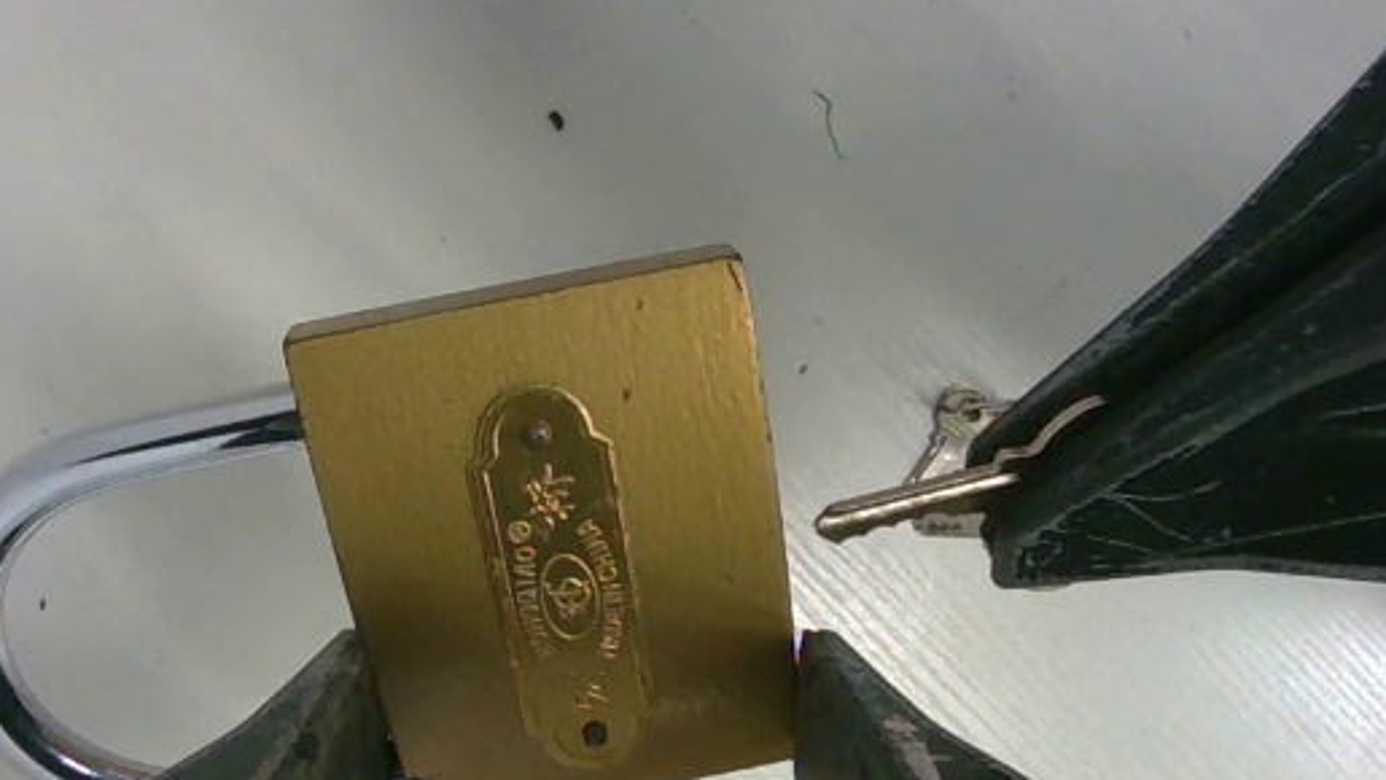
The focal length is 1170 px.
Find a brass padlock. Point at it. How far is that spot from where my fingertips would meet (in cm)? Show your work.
Where the fingertips would meet: pixel (595, 652), depth ~ 14.9 cm
Brass padlock: pixel (539, 447), depth ~ 12.6 cm
Forward = object depth - fingertip depth = 12.6 - 14.9 = -2.3 cm
Right of the fingertips ~ -0.6 cm
Down from the fingertips ~ -2.5 cm
Distance = sqrt(forward**2 + right**2 + down**2) = sqrt((-2.3)**2 + (-0.6)**2 + (-2.5)**2) = 3.4 cm
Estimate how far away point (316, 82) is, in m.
0.244
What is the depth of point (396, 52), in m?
0.248
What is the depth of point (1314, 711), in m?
0.312
